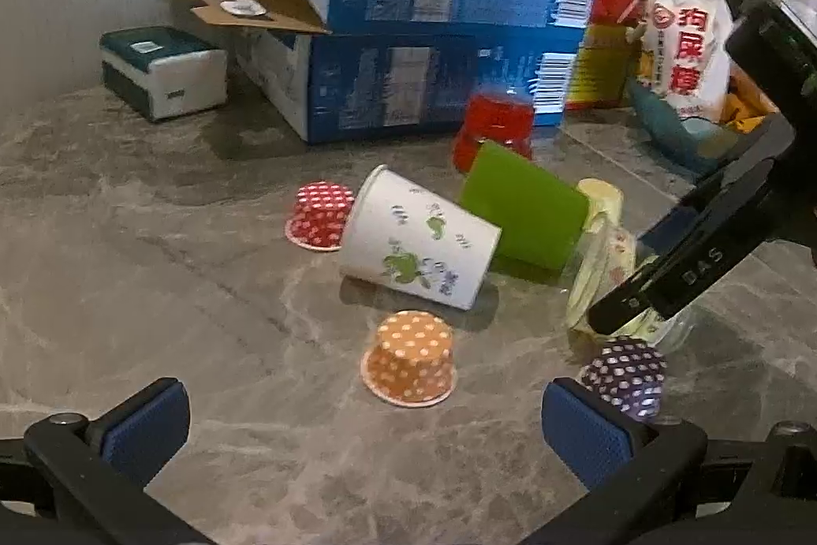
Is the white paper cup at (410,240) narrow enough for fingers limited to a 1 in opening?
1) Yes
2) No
2) No
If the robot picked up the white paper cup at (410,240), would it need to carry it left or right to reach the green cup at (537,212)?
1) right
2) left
1) right
